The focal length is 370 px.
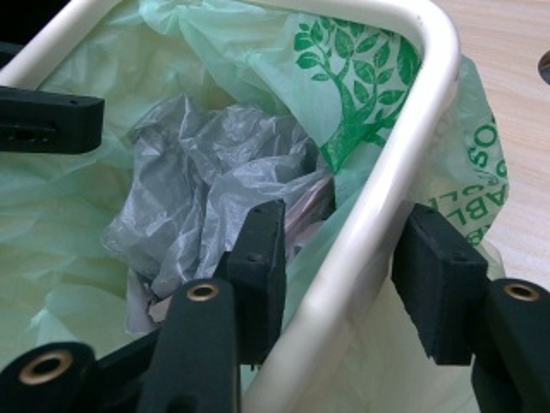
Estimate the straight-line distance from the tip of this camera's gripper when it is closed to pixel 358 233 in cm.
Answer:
3.8

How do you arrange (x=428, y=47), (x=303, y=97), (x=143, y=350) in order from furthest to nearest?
1. (x=303, y=97)
2. (x=428, y=47)
3. (x=143, y=350)

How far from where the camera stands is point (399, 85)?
0.326ft

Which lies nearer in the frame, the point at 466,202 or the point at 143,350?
the point at 143,350

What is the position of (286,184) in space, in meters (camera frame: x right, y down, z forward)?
(0.005, -0.008, 0.139)

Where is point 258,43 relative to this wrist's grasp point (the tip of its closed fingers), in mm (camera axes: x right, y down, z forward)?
(-25, -64, 21)

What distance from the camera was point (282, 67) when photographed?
12.7 cm

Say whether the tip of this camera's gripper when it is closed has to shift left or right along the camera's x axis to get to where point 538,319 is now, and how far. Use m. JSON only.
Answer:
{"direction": "right", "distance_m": 0.022}

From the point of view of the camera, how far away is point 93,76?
17.3cm

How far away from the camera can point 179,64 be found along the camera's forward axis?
0.18 m

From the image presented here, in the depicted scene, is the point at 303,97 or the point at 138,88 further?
the point at 138,88

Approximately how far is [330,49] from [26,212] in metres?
0.14

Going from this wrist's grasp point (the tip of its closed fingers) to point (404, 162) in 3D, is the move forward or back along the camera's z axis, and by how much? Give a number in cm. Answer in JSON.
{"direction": "back", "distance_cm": 3.5}

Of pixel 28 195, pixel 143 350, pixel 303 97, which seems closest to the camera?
pixel 143 350

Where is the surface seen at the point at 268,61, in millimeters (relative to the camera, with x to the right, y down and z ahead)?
(-2, -51, 132)

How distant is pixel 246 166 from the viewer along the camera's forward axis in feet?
0.49

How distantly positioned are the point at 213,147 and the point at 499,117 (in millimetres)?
200

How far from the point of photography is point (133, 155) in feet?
0.58

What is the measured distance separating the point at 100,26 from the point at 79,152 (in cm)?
5.9

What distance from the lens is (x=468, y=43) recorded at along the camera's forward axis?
28.6 cm

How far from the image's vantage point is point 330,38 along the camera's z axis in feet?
0.36

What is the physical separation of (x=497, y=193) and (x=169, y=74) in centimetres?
14.9

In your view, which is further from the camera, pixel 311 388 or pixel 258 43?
pixel 258 43

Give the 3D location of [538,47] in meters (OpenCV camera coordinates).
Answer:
(0.200, -0.121, 0.264)

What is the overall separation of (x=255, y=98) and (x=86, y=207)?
9.1 cm

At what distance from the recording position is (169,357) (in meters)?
0.05
